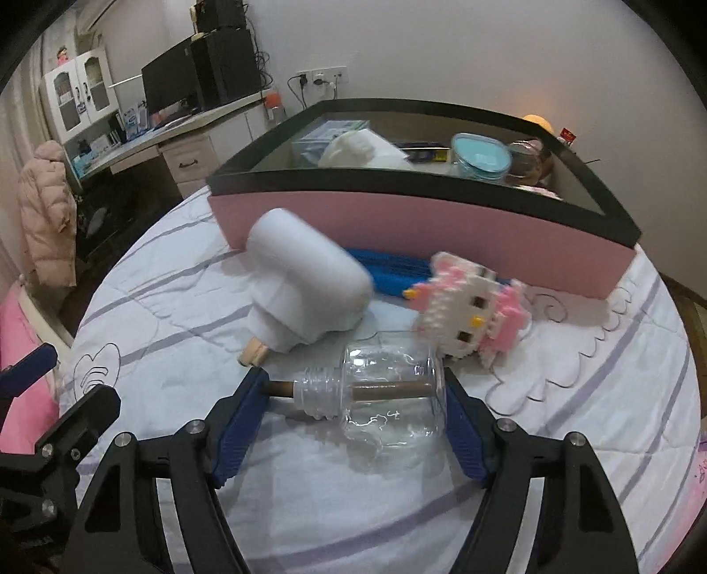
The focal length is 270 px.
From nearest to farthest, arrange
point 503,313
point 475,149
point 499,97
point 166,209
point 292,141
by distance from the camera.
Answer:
point 503,313 < point 475,149 < point 292,141 < point 499,97 < point 166,209

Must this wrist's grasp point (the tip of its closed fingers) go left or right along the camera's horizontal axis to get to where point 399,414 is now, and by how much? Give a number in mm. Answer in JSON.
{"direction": "right", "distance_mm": 18}

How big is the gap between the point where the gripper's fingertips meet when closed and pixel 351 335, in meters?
0.02

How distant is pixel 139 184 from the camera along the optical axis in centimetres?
157.0

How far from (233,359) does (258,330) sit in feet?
0.10

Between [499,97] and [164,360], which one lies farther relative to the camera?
[499,97]

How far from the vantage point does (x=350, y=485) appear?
9.0cm

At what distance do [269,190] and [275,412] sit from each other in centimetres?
11.8

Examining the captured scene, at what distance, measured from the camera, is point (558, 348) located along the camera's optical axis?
0.374ft

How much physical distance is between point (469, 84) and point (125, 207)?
6.591ft

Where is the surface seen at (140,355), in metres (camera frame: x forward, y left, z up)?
(0.132, 0.131, -0.033)

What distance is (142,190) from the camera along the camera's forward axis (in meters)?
1.62

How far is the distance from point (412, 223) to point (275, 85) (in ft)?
4.60

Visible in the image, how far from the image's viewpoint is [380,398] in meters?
0.10

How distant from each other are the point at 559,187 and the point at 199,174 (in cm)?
116.1

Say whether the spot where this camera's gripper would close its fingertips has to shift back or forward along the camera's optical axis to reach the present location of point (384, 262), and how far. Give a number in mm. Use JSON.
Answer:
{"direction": "forward", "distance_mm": 20}

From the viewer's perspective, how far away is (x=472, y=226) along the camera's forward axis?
0.13 metres

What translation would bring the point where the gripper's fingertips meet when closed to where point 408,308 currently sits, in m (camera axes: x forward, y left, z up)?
(0.012, -0.030, 0.033)

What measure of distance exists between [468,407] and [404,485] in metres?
0.04

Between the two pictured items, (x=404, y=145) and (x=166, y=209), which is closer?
(x=404, y=145)

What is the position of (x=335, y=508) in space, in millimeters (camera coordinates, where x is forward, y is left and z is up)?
(84, 5, -80)

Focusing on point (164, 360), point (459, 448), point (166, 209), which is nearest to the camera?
point (459, 448)

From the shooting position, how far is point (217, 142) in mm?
814

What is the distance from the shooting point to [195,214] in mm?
228

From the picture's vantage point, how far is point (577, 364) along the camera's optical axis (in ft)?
0.35

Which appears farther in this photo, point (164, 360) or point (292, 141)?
point (292, 141)

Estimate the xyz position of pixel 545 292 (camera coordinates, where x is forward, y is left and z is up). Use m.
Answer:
(0.138, -0.122, 0.007)
